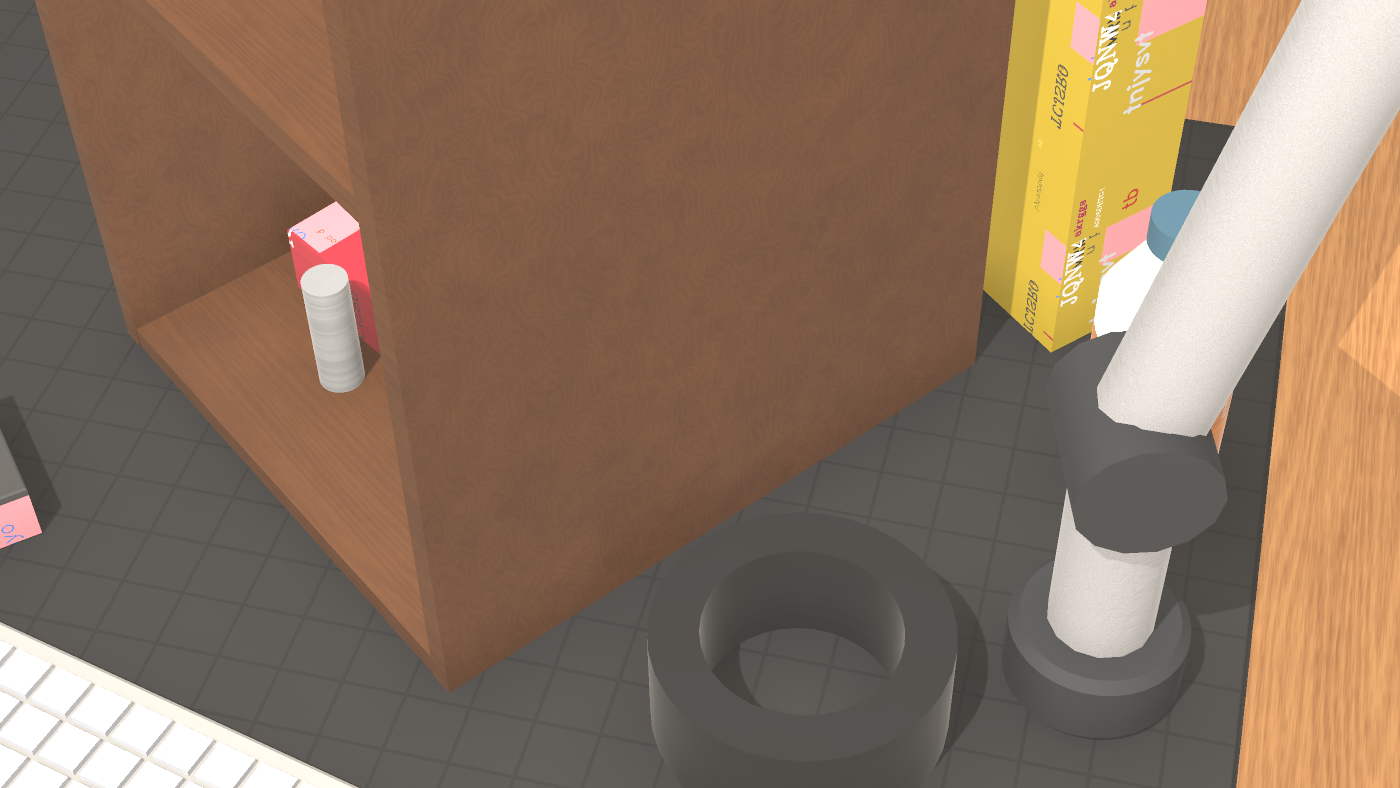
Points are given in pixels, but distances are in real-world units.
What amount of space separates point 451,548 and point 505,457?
41 millimetres

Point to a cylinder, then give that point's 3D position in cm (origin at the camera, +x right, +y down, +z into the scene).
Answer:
[333,327], at (-15.3, -2.8, 92.7)

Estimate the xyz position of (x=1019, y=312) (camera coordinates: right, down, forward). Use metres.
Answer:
(0.143, -0.036, 0.990)

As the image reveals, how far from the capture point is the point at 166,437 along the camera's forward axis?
953 mm

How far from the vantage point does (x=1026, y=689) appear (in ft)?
2.750

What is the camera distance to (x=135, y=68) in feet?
2.955

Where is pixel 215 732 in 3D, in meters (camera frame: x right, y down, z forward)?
(-0.182, 0.127, 0.831)

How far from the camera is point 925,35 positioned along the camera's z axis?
2.661ft

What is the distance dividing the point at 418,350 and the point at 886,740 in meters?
0.217

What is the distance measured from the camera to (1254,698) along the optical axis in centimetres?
168.9

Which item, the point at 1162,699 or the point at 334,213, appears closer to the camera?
the point at 1162,699

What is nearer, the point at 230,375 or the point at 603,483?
the point at 603,483

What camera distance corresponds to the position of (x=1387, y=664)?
170.9 centimetres

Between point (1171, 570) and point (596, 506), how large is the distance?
0.237 m

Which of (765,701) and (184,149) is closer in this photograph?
(765,701)

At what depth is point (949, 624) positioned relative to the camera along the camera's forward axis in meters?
0.819

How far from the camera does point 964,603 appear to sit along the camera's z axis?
2.908 feet

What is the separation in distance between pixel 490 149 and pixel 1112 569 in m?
0.270
